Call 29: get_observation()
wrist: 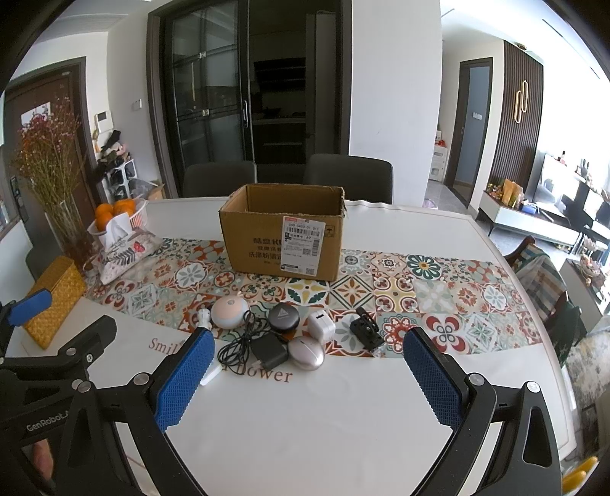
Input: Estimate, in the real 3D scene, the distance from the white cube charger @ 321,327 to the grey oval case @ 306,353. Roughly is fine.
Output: That's roughly 46 millimeters.
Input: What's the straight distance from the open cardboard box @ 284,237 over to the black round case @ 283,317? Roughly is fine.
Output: Looks like 145 millimeters.
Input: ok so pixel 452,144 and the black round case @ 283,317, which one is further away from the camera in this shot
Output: That would be pixel 452,144.
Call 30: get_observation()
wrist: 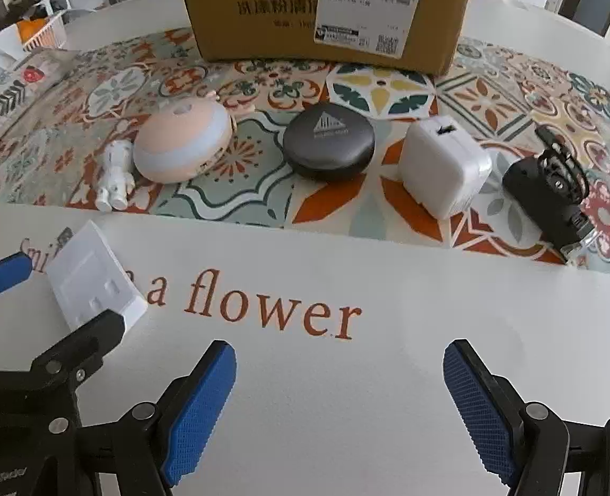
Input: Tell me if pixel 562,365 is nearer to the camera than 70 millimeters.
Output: nope
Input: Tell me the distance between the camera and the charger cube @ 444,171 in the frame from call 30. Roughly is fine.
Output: Roughly 146 millimeters from the viewpoint.
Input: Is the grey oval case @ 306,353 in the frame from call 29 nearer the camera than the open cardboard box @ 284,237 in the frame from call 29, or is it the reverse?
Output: I'd say the grey oval case.
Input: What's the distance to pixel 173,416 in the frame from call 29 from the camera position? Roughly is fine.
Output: I'd say 64 millimeters.
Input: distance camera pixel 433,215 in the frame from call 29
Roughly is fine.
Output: The camera is 736 millimeters from pixel 433,215 in the frame from call 29.
